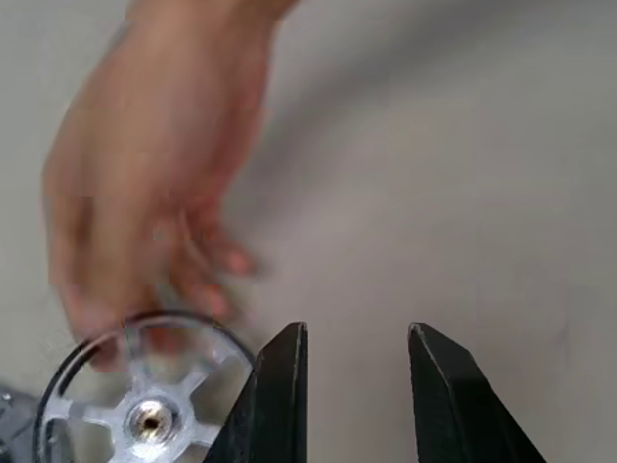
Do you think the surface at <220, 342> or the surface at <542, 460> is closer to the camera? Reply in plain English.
That's the surface at <542, 460>.
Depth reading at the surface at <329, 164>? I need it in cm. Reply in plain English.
Its depth is about 25.3 cm.
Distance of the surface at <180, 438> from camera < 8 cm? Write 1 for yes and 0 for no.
0
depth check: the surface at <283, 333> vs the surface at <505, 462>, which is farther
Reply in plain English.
It's the surface at <283, 333>.
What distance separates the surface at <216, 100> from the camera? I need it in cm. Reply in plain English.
Close to 17.9 cm.
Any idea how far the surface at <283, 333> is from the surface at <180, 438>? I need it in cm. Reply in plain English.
They're about 8.8 cm apart.
